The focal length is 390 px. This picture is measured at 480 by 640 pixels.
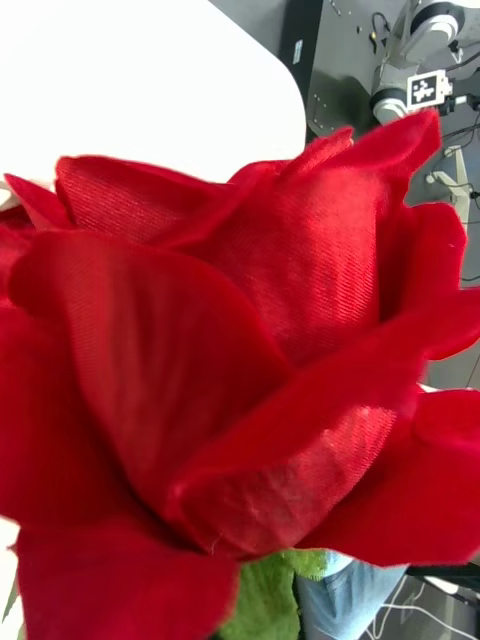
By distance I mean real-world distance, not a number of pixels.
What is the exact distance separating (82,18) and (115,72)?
0.104 feet

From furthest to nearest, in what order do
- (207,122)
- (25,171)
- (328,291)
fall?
(207,122) > (25,171) > (328,291)

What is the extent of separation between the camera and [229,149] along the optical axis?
32.6 cm

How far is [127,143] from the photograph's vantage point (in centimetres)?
26.1

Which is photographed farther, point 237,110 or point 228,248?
point 237,110

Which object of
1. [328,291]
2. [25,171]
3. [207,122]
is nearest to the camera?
[328,291]

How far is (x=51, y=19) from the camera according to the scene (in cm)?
22.4

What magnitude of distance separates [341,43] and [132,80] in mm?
1527

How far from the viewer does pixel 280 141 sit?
1.218 ft

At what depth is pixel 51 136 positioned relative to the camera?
8.96 inches

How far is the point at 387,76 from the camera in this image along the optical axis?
1.42m

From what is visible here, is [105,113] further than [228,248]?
Yes

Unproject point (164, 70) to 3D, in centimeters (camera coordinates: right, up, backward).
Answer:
(-5.0, 17.9, -27.8)

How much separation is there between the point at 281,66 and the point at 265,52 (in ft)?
0.08

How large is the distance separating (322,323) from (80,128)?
0.23m

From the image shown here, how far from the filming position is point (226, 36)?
318 mm

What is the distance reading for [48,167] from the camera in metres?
0.23

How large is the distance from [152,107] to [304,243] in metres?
0.26

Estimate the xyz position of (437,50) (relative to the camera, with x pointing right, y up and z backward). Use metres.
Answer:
(0.618, 0.827, -1.186)

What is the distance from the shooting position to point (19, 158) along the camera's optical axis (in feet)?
0.71

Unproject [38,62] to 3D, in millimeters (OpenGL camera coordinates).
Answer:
(-111, 147, -221)

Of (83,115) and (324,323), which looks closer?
(324,323)

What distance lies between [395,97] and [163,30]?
4.704 ft
